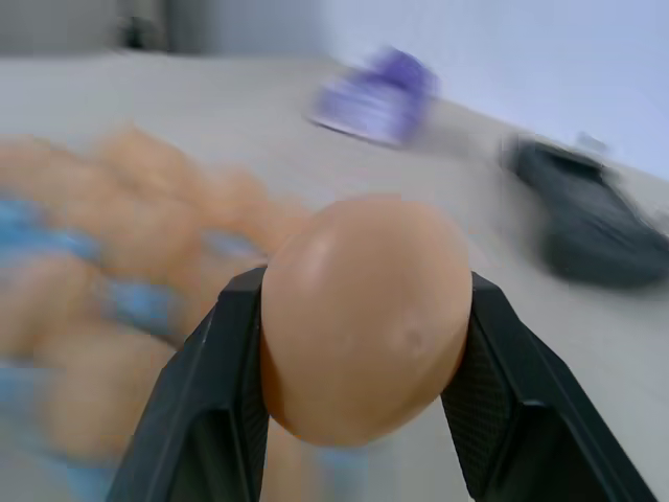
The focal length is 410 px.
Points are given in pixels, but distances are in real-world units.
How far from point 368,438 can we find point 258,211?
0.160 meters

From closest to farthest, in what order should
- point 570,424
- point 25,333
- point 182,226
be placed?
point 570,424
point 25,333
point 182,226

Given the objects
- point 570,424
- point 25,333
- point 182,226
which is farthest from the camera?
point 182,226

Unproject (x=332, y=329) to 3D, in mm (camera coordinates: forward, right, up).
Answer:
(64, 1, -12)

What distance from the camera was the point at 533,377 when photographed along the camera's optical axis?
2.37 inches

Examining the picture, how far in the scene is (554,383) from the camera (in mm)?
60

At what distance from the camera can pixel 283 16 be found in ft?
2.740

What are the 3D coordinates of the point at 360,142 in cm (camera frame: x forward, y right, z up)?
(45.1, 3.4, 11.8)

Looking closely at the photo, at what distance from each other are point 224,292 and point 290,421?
0.083 ft

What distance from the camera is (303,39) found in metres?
0.825

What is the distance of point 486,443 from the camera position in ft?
0.208

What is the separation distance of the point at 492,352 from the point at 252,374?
0.037m

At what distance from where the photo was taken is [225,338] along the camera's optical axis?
64 millimetres

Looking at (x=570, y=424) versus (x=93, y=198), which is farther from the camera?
(x=93, y=198)

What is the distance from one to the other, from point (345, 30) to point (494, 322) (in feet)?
2.678

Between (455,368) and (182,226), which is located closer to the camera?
(455,368)

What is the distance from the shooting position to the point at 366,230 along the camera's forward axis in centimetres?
6.9

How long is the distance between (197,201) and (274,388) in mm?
166

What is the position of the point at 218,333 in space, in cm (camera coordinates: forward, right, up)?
(6.5, -1.7, -1.3)

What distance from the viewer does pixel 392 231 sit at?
0.228 ft

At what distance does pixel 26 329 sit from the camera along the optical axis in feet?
0.427

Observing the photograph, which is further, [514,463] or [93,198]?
[93,198]
